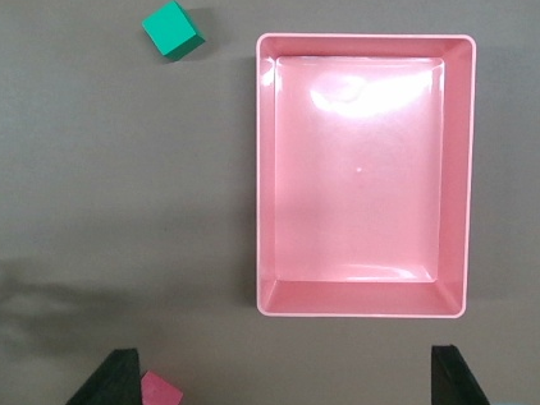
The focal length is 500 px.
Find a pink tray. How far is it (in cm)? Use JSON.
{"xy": [365, 114], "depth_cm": 64.1}
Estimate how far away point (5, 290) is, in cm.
67.8
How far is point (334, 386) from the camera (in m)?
0.68
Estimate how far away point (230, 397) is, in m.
0.69
